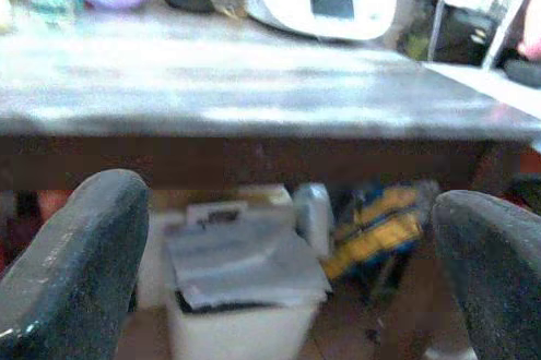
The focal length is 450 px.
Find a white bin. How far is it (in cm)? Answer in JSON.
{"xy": [215, 344], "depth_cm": 90.0}
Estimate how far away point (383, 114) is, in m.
0.480
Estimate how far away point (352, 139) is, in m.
0.476
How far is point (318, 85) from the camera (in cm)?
55.2
